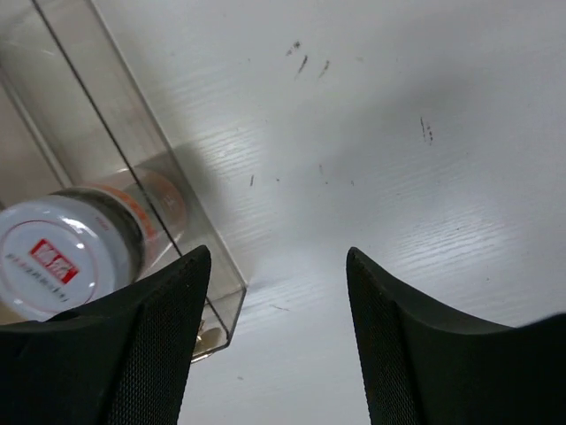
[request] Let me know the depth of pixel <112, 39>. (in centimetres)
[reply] ~21.7 centimetres.
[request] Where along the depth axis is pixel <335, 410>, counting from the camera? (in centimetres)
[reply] ~28.1 centimetres.
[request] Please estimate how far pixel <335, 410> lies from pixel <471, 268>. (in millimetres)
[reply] ~157 millimetres.
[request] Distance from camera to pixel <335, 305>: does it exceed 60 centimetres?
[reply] No.
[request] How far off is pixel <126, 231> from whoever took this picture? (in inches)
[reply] ~6.3 inches.
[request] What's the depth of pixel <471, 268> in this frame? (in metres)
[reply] ~0.244 metres.
